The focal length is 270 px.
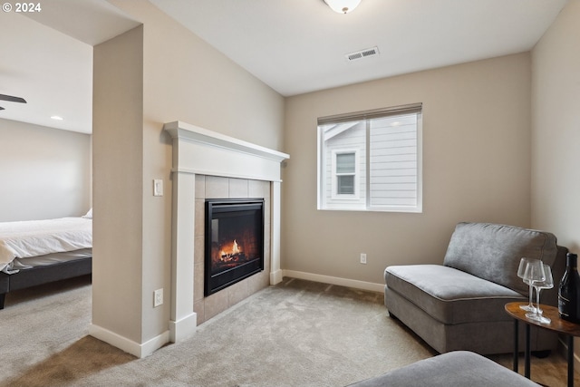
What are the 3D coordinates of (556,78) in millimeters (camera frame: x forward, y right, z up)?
(2086, 2083, 898)

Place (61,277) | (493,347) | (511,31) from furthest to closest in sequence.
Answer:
1. (61,277)
2. (511,31)
3. (493,347)

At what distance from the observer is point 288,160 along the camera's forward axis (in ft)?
12.1

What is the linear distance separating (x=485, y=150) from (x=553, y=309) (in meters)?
1.66

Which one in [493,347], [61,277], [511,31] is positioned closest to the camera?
[493,347]

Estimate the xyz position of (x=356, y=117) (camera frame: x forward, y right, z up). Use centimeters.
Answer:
(328, 82, 93)

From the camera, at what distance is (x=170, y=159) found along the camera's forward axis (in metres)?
2.12

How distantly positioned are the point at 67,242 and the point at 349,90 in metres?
3.88

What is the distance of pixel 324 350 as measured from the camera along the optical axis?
77.6 inches

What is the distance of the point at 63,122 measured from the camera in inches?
198

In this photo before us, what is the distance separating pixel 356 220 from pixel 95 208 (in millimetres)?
2641

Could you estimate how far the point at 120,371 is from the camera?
1.72 meters

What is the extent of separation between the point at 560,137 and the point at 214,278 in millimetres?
3074

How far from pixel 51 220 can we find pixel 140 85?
4054mm

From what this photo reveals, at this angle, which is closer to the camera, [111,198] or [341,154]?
[111,198]

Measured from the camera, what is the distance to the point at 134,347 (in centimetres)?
190

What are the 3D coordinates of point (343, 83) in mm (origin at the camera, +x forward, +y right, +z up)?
(3291, 664, 1350)

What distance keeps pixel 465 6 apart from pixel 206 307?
3.18m

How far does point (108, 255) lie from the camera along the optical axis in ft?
6.81

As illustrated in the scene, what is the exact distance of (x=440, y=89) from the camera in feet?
9.39

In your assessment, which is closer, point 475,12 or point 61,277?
point 475,12

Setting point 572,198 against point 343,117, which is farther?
point 343,117

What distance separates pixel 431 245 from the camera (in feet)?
9.50
